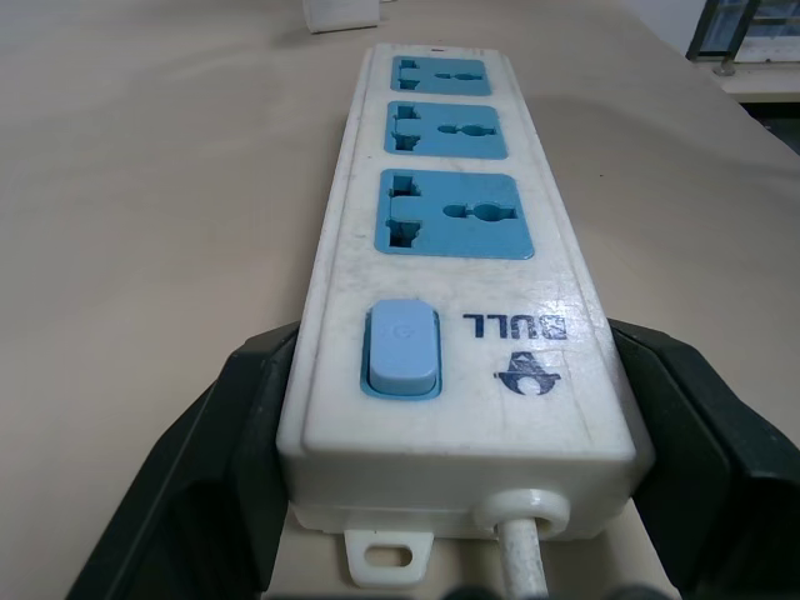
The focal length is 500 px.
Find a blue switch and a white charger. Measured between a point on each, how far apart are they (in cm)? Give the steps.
Blue switch: at (404, 331), depth ≈ 8.0 cm
White charger: at (459, 405), depth ≈ 7.5 cm
Gap in the image plane ≈ 1.4 cm
Depth gap = 8.0 - 7.5 = 0.5 cm
Distance = √(gap in the image plane² + depth gap²) = √(1.4² + 0.5²) = 1.5 cm
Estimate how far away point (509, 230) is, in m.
0.105
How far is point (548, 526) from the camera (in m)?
0.079
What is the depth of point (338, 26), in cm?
29.1
